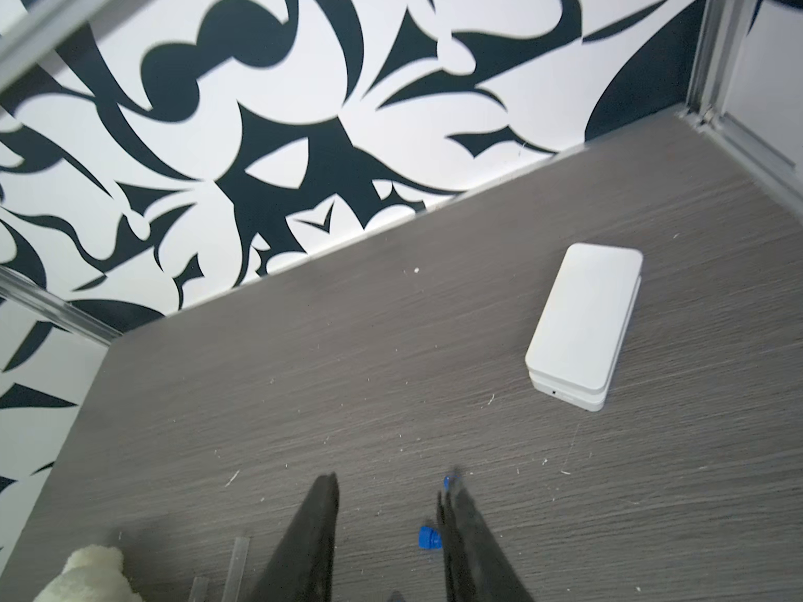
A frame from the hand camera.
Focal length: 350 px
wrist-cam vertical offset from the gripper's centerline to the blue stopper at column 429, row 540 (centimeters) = 24 down
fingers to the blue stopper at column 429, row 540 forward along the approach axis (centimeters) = 13
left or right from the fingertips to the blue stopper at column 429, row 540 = right
